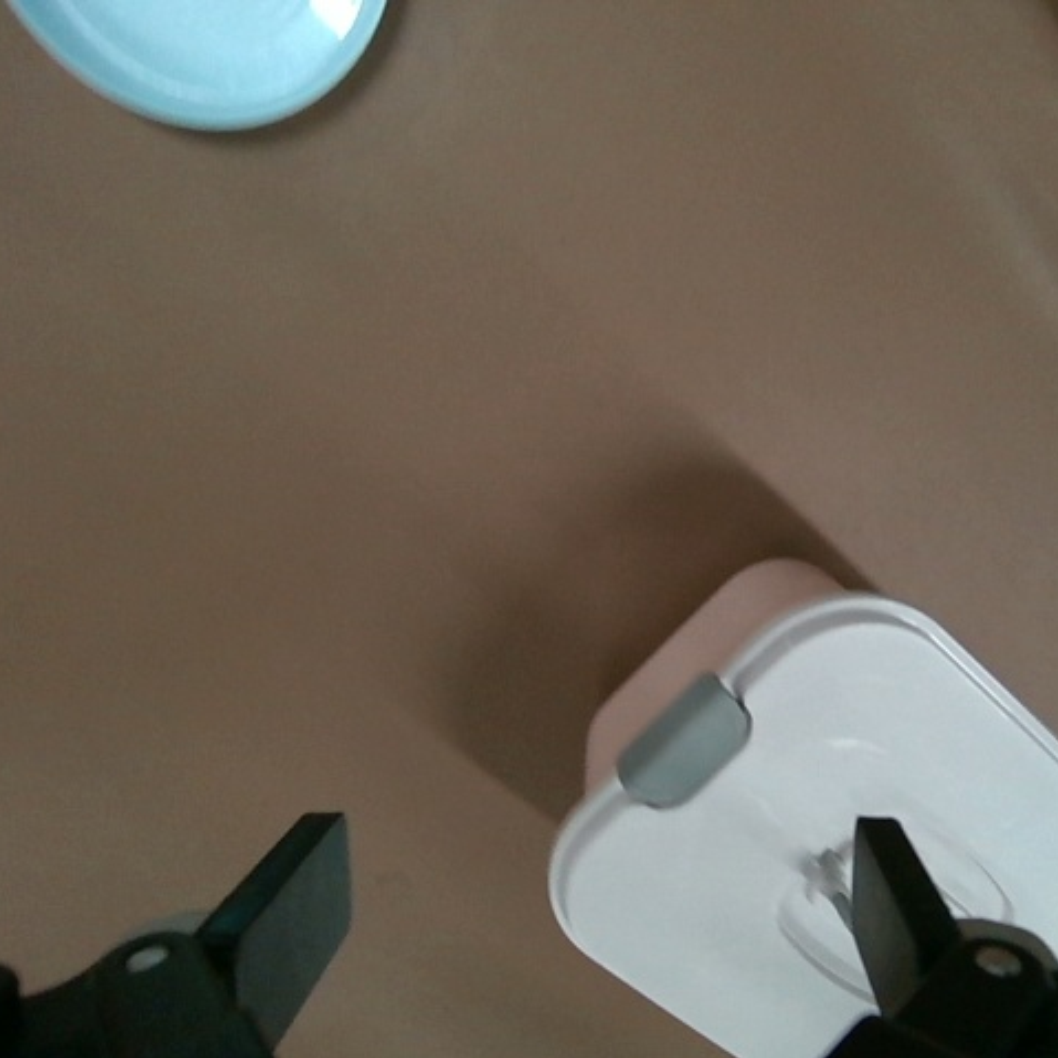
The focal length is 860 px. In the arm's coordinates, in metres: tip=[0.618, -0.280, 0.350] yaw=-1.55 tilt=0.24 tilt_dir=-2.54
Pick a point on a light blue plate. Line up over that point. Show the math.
Light blue plate: pixel (197, 65)
Where the gripper would land: (554, 478)
Offset right in the picture ≈ -0.162 m
Offset up in the picture ≈ 0.215 m
Picture right, in the arm's axes = (cos(yaw), sin(yaw)) = (cos(-1.55), sin(-1.55)) = (0.021, -1.000)
Picture up, in the arm's axes = (-sin(yaw), cos(yaw)) = (1.000, 0.021)
Move = offset right · picture right + offset up · picture up = -0.162 · (0.021, -1.000) + 0.215 · (1.000, 0.021) = (0.212, 0.167) m
New position = tip + move = (0.618, -0.280) + (0.212, 0.167) = (0.830, -0.113) m
Distance to move = √(0.212² + 0.167²) = 0.270 m
Lined up before the move (within 0.02 m)? 0.270 ≥ 0.02, so no
